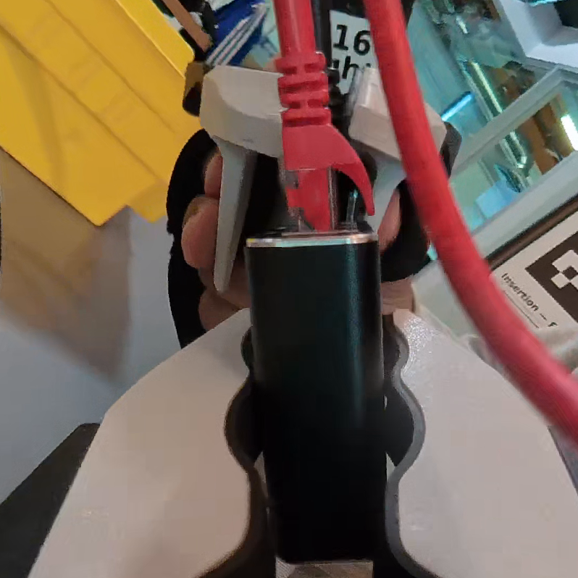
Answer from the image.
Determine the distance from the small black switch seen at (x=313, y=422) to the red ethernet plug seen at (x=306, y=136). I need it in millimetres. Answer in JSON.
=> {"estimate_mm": 49}
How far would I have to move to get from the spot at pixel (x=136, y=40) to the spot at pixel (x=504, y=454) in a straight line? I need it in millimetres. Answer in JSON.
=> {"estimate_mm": 298}
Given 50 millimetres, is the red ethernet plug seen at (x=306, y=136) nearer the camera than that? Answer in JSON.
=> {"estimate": false}
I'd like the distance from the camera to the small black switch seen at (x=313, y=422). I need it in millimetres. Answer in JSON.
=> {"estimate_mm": 100}
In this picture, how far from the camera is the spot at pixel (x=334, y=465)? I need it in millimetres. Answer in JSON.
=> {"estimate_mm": 100}
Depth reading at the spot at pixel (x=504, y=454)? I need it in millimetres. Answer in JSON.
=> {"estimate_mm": 82}
